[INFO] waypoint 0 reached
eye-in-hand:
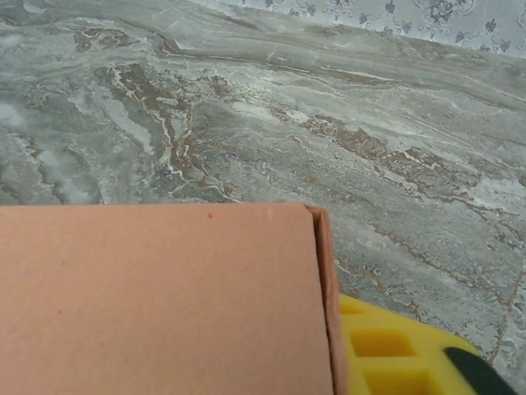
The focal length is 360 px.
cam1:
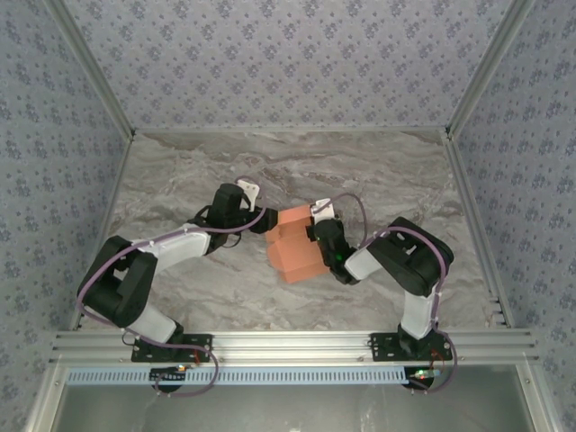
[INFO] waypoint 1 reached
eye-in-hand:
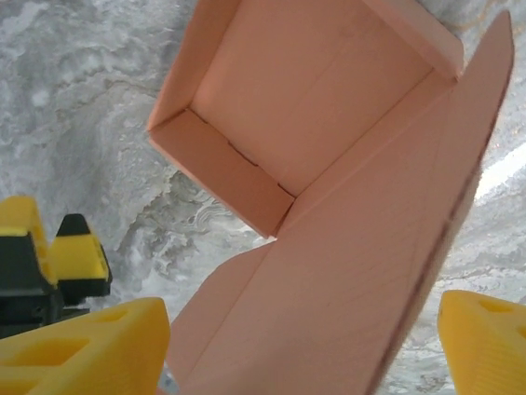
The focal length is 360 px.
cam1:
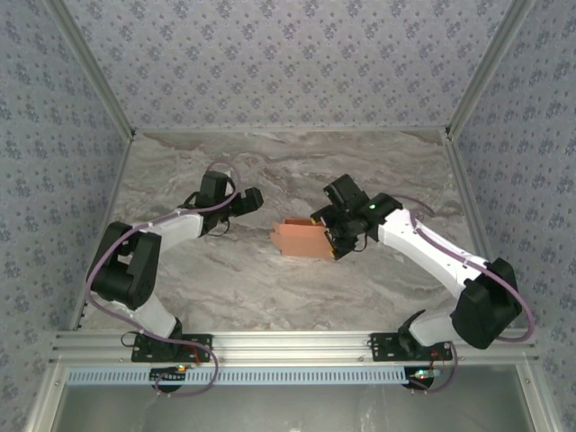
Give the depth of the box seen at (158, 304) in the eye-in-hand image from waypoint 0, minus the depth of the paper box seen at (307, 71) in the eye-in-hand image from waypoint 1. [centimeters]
-15.5 centimeters.
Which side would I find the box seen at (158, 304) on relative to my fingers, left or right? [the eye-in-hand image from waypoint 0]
Left.
